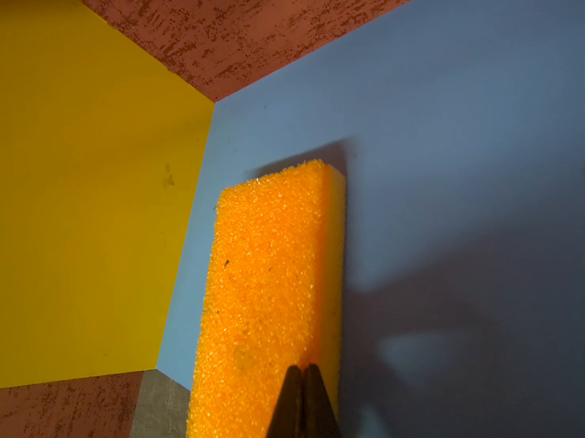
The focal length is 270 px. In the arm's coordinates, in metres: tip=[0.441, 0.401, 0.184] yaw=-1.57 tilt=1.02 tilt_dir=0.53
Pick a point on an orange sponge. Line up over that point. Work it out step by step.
Orange sponge: pixel (260, 287)
Spot straight below the gripper: (329, 375)
Gap right in the picture ≈ -0.019 m
Gap up in the picture ≈ 0.033 m
Picture right, in the arm's axes = (cos(yaw), sin(yaw)) = (cos(-1.57), sin(-1.57)) = (0.001, -1.000)
Picture up, in the arm's axes = (-sin(yaw), cos(yaw)) = (1.000, 0.001)
Move = gap right × picture right + gap up × picture up = -0.019 × (0.001, -1.000) + 0.033 × (1.000, 0.001) = (0.033, 0.019) m
Target = tip + move = (0.441, 0.401) + (0.033, 0.019) = (0.474, 0.420) m
Distance to move = √(0.033² + 0.019²) = 0.038 m
Lined up to begin with (within 0.02 m)? 0.038 ≥ 0.02, so no
